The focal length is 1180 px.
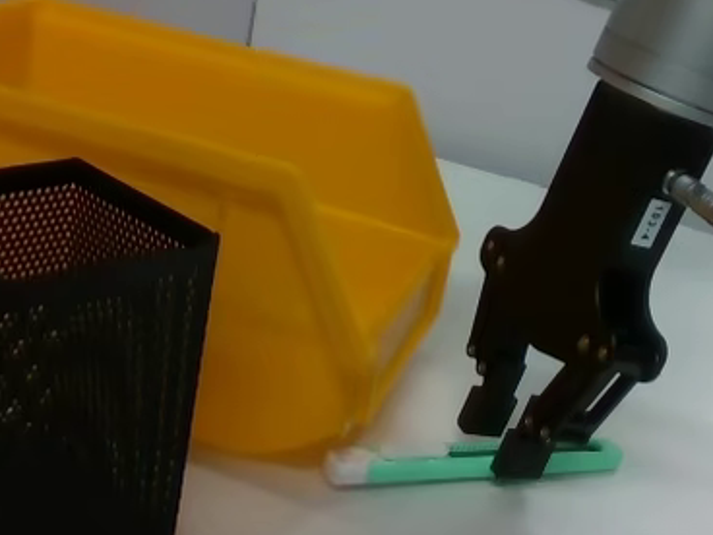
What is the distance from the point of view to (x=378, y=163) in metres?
0.51

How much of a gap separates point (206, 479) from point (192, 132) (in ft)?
0.56

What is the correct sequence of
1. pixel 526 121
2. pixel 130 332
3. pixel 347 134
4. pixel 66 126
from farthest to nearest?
pixel 526 121, pixel 347 134, pixel 66 126, pixel 130 332

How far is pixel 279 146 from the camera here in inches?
20.28

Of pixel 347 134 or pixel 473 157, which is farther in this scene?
pixel 473 157

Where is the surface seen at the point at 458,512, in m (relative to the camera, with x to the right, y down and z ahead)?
(0.037, 0.089, 0.432)

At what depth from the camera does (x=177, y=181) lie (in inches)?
15.48

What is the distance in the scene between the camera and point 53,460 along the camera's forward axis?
329mm

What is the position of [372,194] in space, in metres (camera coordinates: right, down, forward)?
(0.007, -0.032, 0.511)

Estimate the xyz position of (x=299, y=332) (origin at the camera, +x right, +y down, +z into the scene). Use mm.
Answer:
(-19, 22, 402)

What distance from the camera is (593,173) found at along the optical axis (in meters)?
0.38

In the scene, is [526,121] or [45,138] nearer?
[45,138]

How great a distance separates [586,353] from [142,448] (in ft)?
0.48

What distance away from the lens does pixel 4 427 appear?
1.025 ft

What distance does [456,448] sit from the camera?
0.45 m

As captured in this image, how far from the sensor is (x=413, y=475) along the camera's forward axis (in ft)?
1.43

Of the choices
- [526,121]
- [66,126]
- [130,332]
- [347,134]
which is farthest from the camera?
[526,121]

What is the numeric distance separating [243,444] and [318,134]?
14.7 centimetres

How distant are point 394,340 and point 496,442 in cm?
5.8

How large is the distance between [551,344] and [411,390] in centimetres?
11.9

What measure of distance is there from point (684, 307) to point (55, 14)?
365mm

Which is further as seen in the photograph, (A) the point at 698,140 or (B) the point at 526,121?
(B) the point at 526,121

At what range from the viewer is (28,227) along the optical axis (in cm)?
37.7
